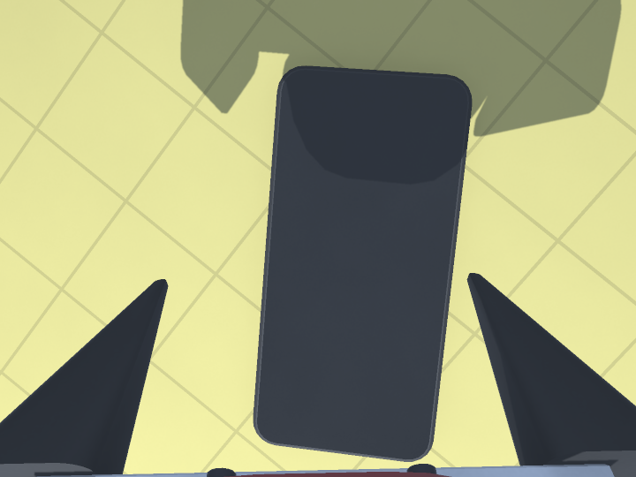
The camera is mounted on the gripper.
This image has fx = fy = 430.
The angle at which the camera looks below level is 83°.
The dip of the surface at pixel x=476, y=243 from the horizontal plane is 0°.
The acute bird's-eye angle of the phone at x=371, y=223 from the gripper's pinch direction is 84°.
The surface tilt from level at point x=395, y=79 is 2°.
